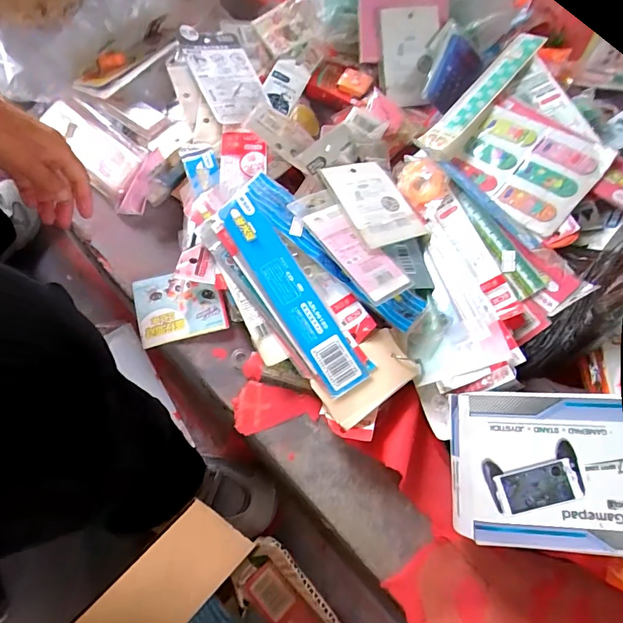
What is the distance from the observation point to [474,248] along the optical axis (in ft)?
1.45

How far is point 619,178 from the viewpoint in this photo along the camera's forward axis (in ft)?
1.41

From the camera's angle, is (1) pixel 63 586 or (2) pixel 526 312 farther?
(1) pixel 63 586

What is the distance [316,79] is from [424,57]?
158 mm

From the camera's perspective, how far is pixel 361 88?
0.59 metres

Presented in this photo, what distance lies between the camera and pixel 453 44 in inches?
23.39

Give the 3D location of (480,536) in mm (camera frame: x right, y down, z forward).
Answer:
(131, 174, 322)

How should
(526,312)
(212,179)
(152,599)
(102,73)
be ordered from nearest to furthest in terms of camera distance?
1. (152,599)
2. (526,312)
3. (212,179)
4. (102,73)

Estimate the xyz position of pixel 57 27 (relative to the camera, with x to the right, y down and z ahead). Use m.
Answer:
(-0.334, -0.372, 0.544)

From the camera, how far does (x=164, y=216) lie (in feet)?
1.60

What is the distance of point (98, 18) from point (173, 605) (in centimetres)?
69.1

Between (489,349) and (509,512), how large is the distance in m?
0.14

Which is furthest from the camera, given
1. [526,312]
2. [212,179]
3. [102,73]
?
[102,73]

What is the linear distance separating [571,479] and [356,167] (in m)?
0.38

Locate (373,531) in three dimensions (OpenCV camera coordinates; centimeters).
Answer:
(5.4, 19.1, 36.0)

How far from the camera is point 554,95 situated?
51.2 cm

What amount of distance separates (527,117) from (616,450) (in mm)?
381

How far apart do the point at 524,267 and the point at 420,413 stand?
180mm

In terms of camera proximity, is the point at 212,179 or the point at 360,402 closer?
the point at 360,402

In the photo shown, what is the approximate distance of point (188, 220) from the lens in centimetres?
44.5

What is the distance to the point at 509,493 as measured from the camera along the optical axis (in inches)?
12.72

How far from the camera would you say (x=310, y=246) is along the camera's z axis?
426 millimetres
